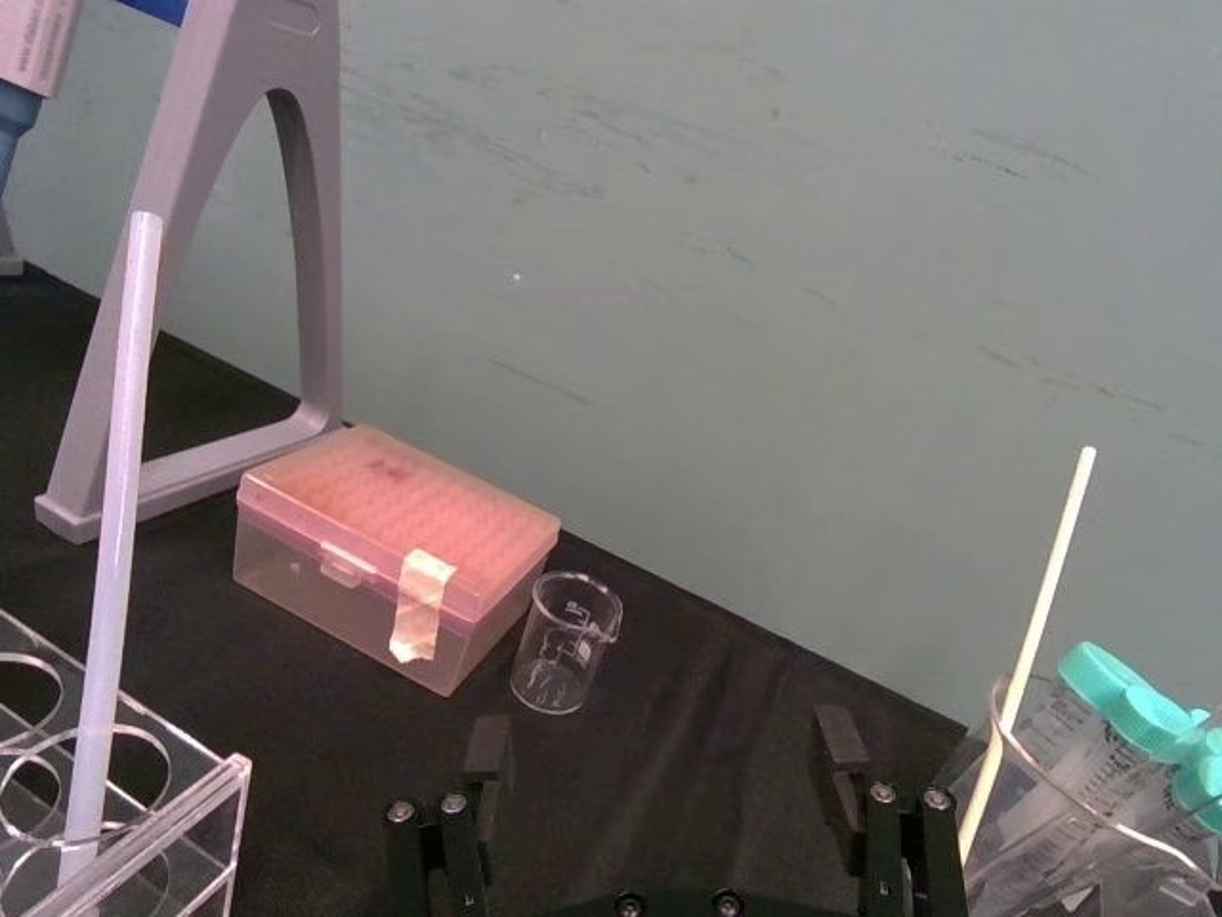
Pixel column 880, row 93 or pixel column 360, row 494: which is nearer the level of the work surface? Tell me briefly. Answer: Of pixel column 880, row 93 and pixel column 360, row 494, pixel column 360, row 494 is lower.
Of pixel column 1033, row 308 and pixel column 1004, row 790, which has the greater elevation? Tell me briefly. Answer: The one that's higher is pixel column 1033, row 308.
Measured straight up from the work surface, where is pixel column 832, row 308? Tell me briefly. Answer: Relative to the work surface, the height of pixel column 832, row 308 is 142 millimetres.
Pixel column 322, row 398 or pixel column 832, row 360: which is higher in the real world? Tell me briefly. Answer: Of pixel column 322, row 398 and pixel column 832, row 360, pixel column 832, row 360 is higher.
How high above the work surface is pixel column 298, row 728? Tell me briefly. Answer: Relative to the work surface, the height of pixel column 298, row 728 is 0 millimetres.
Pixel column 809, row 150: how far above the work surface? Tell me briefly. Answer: Measured up from the work surface, pixel column 809, row 150 is at 248 millimetres.
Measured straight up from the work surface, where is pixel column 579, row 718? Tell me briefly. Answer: Relative to the work surface, the height of pixel column 579, row 718 is 0 millimetres.
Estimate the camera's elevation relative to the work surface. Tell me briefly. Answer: The camera is 230 millimetres above the work surface.
